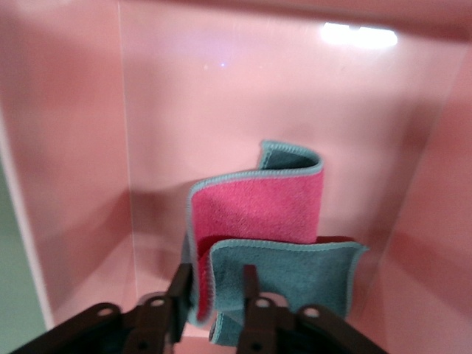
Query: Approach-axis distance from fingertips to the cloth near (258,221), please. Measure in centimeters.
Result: about 5.0 cm
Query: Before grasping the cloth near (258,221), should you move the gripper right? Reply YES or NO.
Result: YES
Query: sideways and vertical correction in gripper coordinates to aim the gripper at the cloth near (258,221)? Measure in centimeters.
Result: 2.7 cm to the right, 2.2 cm up
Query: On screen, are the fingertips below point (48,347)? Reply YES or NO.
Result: NO
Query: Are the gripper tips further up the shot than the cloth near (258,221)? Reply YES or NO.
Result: NO
